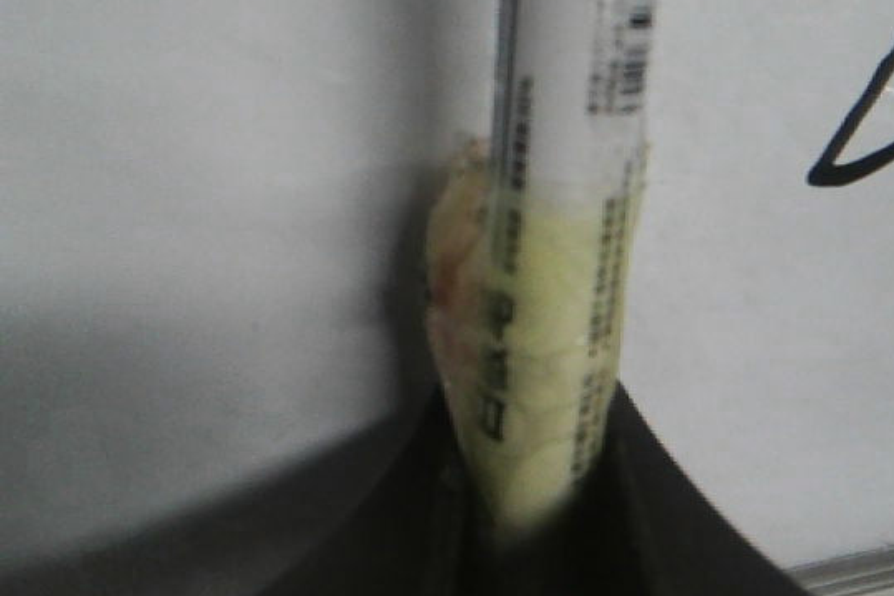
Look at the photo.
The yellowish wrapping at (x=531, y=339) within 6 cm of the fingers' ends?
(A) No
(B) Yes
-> B
